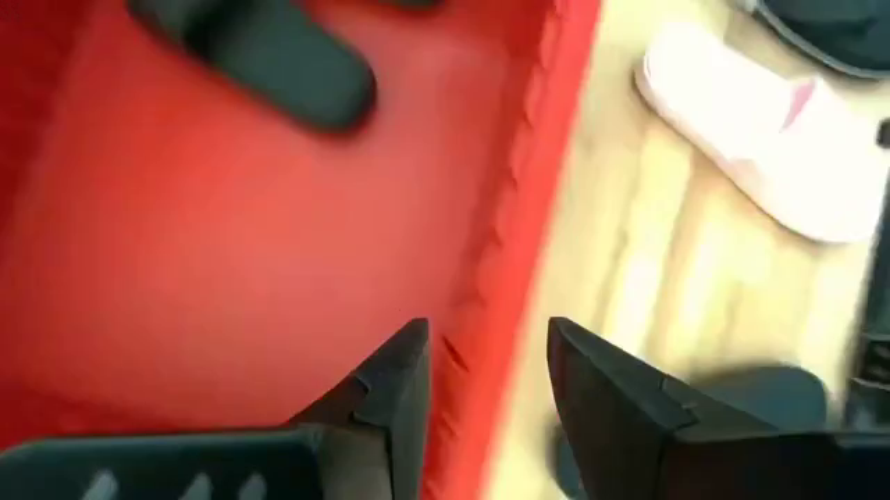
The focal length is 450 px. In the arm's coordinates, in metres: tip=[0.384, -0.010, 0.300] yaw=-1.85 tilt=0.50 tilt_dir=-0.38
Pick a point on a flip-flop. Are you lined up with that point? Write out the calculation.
Flip-flop: at (776, 129)
Going straight down, the gripper lands at: (442, 323)
Error right in the picture: about 0.286 m
Error up in the picture: about 0.165 m
Picture right, in the arm's axes = (cos(yaw), sin(yaw)) = (cos(-1.85), sin(-1.85)) = (-0.276, -0.961)
Picture up, in the arm's axes = (-sin(yaw), cos(yaw)) = (0.961, -0.276)
Move = error right * picture right + error up * picture up = 0.286 * (-0.276, -0.961) + 0.165 * (0.961, -0.276) = (0.080, -0.320) m
Goal = tip + move = (0.384, -0.010) + (0.080, -0.320) = (0.464, -0.330) m
Distance to move = sqrt(0.080^2 + (-0.320)^2) = 0.330 m
Lined up (within 0.02 m)? 0.330 >= 0.02, so no
